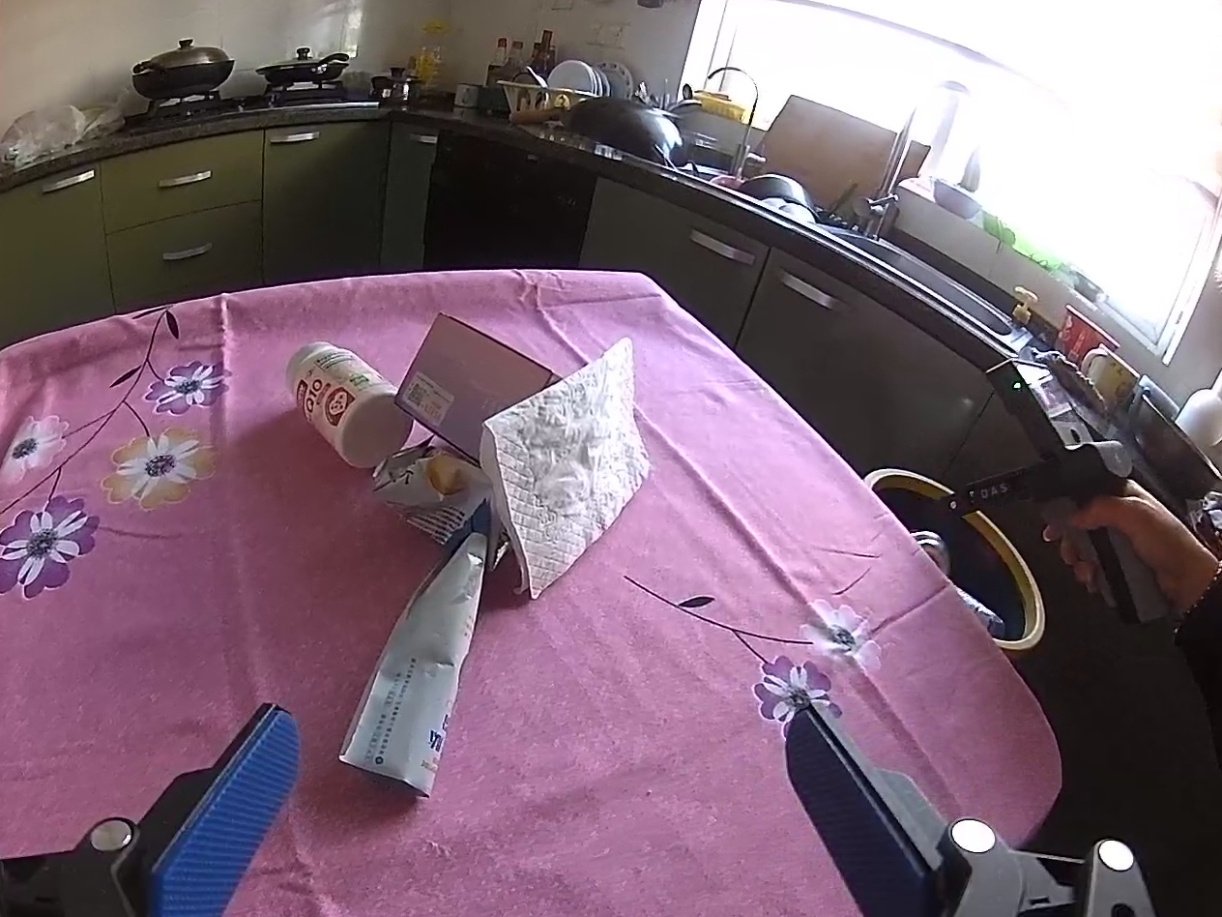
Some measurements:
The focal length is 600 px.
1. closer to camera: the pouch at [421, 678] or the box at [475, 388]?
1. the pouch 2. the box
1
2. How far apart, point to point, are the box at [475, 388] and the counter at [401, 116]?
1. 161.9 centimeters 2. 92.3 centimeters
1
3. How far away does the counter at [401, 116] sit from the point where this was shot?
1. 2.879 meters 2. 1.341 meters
2
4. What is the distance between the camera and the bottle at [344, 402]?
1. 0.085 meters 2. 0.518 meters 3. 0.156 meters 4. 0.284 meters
4
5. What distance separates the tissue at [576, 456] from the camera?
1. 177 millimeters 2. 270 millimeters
2
